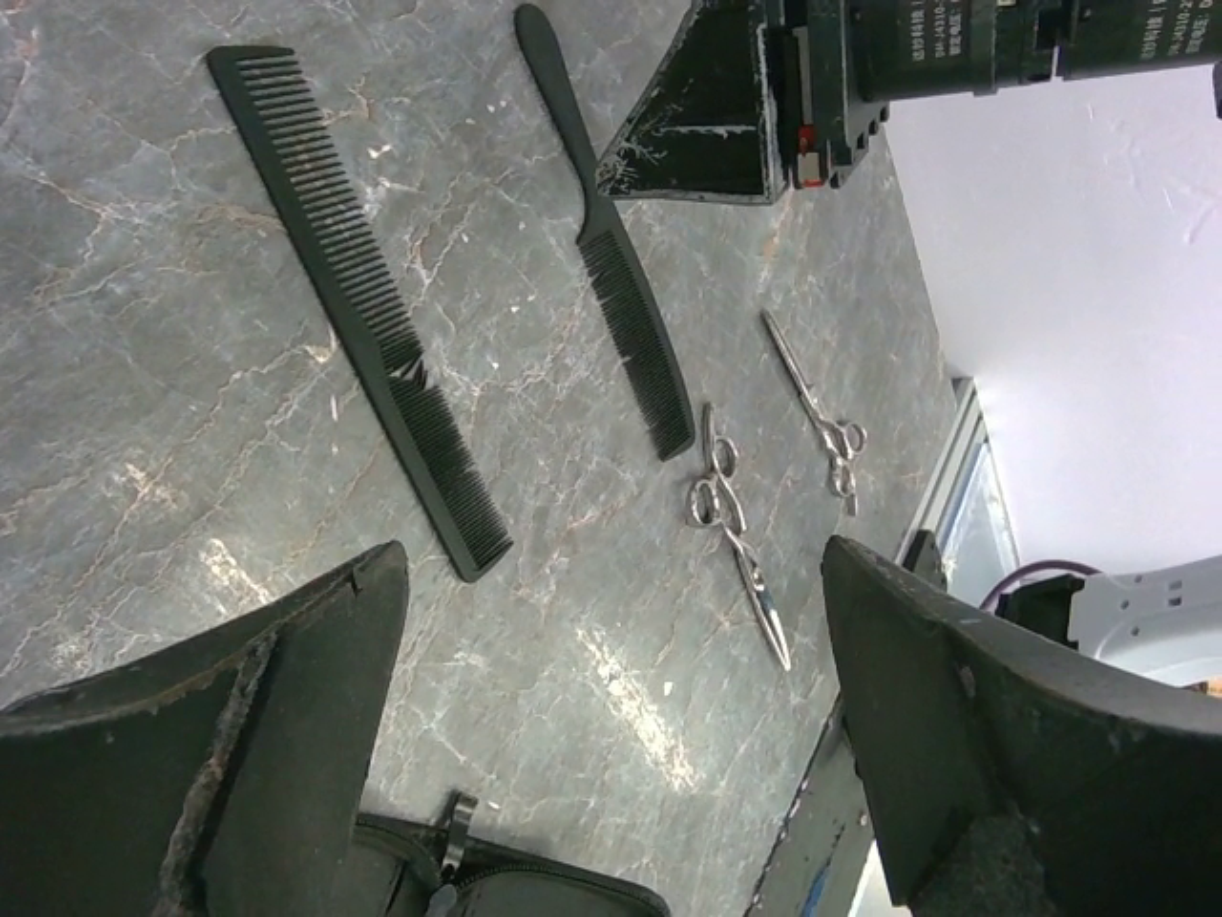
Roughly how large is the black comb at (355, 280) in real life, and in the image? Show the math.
True span ≈ 18.4 cm
Edges: (243, 46), (492, 564)
Span in the image = √((492 - 243)² + (564 - 46)²) = 575 px
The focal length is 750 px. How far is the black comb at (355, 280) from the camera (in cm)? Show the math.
Distance from the camera = focal length × true span / span in the image = 750 × 18.4 / 575 = 24.0 cm
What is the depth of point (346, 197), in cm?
24.2
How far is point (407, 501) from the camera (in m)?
0.257
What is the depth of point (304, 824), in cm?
9.9
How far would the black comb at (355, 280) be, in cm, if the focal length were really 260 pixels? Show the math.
Distance from the camera = focal length × true span / span in the image = 260 × 18.4 / 575 = 8.3 cm
